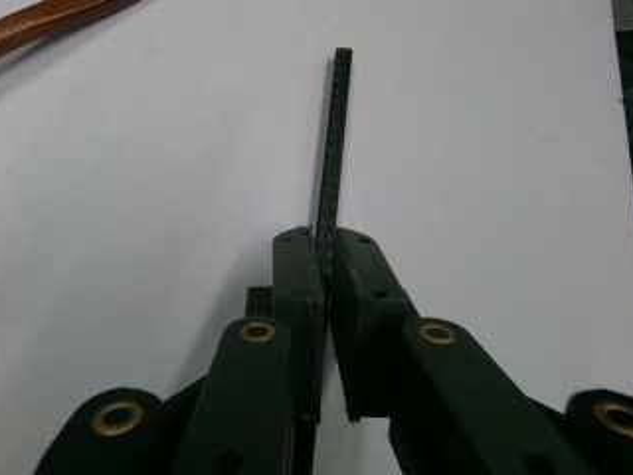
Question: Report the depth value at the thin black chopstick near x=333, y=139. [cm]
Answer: 13.6

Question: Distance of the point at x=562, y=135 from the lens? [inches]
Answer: 6.4

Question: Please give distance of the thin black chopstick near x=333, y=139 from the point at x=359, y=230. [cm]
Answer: 3.2

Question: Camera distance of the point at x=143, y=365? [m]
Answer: 0.098

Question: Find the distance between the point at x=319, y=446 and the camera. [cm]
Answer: 8.6

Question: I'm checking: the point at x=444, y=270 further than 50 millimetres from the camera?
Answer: yes

